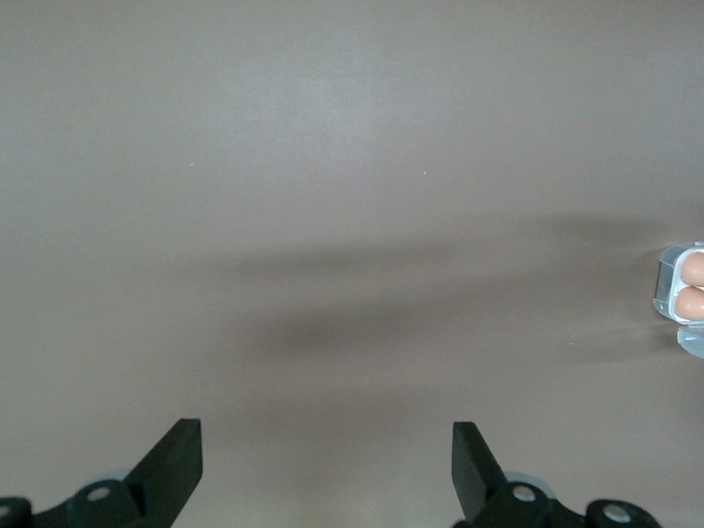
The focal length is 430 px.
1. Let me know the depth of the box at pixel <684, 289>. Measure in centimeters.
The camera is 53.6 centimeters from the box at pixel <684, 289>.
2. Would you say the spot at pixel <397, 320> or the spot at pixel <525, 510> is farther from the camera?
The spot at pixel <397, 320>, I'd say.
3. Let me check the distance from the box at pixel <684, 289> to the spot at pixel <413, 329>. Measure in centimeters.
Somewhere around 34.7 centimeters.
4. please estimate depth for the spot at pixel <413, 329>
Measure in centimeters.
56.1 centimeters from the camera.
